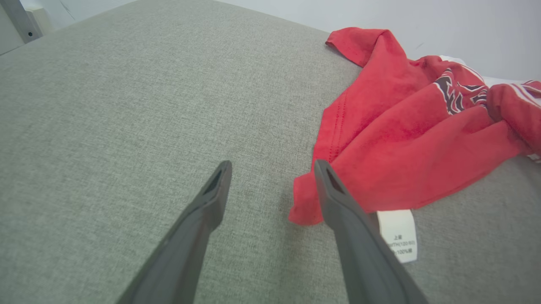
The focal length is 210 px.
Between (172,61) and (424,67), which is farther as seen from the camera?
(424,67)

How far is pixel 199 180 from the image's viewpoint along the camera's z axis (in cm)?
13.4

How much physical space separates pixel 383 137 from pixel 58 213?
0.23m

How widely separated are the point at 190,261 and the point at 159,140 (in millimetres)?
108

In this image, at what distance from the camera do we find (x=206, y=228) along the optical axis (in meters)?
0.08

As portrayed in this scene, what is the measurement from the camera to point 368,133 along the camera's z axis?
0.540ft

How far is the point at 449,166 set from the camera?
0.551 ft

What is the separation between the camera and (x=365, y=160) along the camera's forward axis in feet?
0.51

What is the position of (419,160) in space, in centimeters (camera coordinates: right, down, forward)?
(11.2, 0.0, 15.2)

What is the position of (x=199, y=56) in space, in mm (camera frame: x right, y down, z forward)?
(-73, -106, 208)

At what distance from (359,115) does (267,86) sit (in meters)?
0.09

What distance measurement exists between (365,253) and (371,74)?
0.671ft

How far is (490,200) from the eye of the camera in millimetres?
164

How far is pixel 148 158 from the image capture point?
13.6cm

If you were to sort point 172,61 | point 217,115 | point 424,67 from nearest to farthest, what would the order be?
point 217,115
point 172,61
point 424,67

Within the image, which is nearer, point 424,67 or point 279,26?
point 424,67

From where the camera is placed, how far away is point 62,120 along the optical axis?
5.55 inches

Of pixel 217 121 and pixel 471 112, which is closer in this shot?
pixel 217 121

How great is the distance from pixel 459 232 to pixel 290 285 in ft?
0.43

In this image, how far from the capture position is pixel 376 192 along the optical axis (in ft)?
0.46

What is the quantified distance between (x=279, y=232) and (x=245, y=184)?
0.04m

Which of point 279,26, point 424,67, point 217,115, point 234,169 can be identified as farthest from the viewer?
point 279,26

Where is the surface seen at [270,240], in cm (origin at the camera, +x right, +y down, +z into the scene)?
(0.0, 4.9, 12.3)
